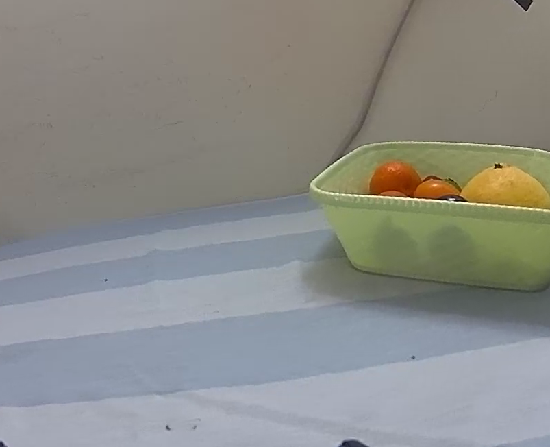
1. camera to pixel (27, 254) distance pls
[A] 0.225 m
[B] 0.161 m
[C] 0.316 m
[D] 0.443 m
D
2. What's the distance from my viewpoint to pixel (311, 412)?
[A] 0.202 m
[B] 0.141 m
A
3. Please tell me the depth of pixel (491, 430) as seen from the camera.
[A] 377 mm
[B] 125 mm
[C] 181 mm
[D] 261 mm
C
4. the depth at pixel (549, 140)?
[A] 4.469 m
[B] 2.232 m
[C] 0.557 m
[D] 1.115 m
C
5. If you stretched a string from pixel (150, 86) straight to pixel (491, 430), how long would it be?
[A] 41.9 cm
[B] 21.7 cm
A
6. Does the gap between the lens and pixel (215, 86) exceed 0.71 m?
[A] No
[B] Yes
A
